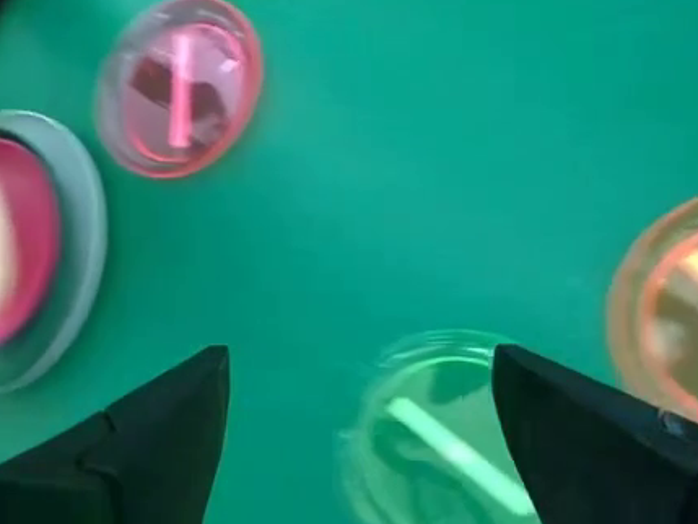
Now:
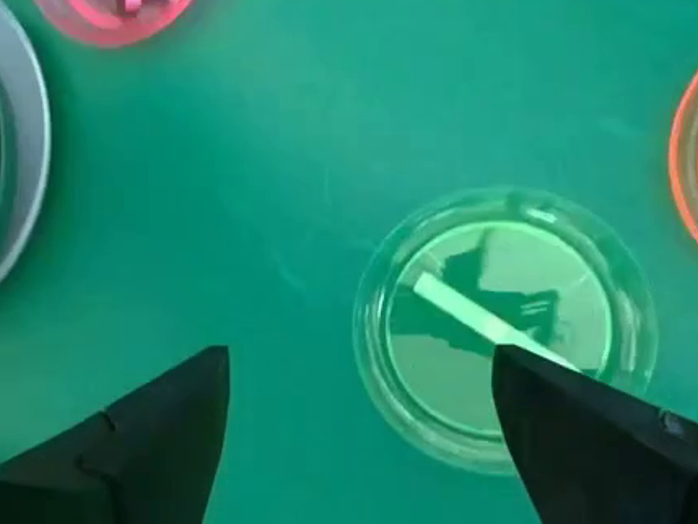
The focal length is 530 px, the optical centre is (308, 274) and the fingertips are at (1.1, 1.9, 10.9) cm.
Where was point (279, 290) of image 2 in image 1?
[279, 396]
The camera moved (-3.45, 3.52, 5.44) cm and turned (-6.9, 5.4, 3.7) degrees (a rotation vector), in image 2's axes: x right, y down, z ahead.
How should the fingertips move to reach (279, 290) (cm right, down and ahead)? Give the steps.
Same point in image 1: (279, 396)
Lens distortion: small
Without the rotation = (279, 396) rotated by (6.9, -5.4, -3.7) degrees = (235, 334)
Shift in x = 235 - 279 = -44 px
Pixels from centre = 235 - 308 = -73 px
Depth = (focal length * move right - pixels from centre * move ahead) / shift = (530 * (-3.45) - (-73) * 5.44) / (-44) = (-1828.5 - (-397.12)) / (-44) = -1431.38 / (-44) = 32.5 cm
Right of the camera = (x - centre x) * depth / focal length = (279 - 308) * 32.5 / 530 = -1.8 cm
Down from the camera = (y - centre y) * depth / focal length = (290 - 274) * 32.5 / 530 = 1.0 cm
From the fingertips = (right, down, depth) - fingertips = (-1.8, 1.0, 32.5) - (1.1, 1.9, 10.9) = (-2.9, -0.9, 21.6) cm
Between the fingers? no
